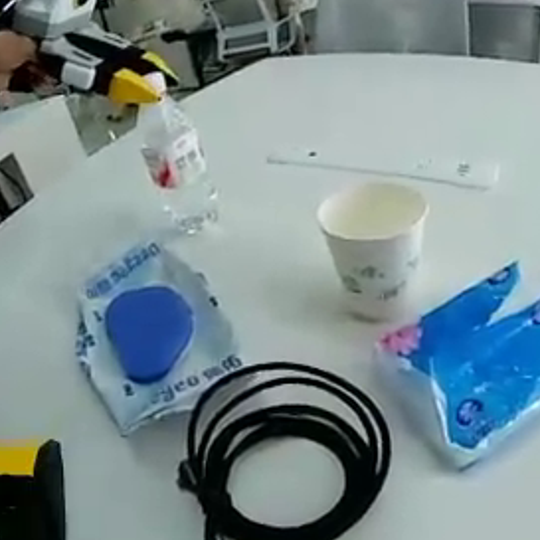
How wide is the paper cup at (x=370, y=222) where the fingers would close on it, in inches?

The physical width of the paper cup at (x=370, y=222) comes out to 2.5 in.

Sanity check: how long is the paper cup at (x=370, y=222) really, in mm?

Physically, the paper cup at (x=370, y=222) is about 97 mm in length.

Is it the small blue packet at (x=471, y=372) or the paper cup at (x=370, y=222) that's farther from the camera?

Between the small blue packet at (x=471, y=372) and the paper cup at (x=370, y=222), the greater distance from the camera belongs to the paper cup.

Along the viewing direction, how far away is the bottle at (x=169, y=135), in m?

The depth of the bottle at (x=169, y=135) is 0.390 m.

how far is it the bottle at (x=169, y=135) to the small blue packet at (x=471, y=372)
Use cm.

The segment joining the bottle at (x=169, y=135) and the small blue packet at (x=471, y=372) has a length of 34.1 cm.

